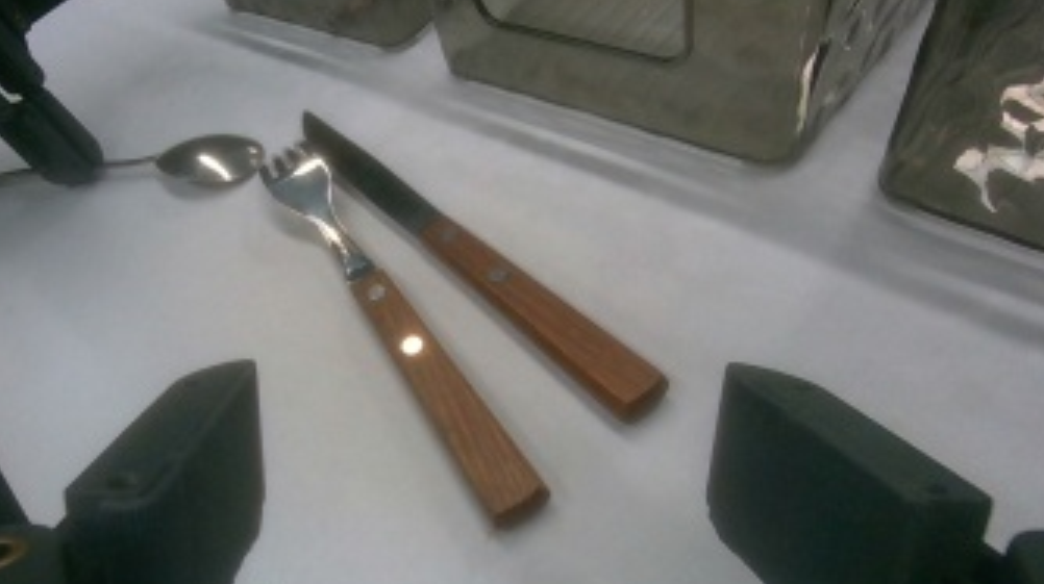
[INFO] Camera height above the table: 7 in.
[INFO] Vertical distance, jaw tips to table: 3 in.
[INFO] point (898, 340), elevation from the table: 0 in.
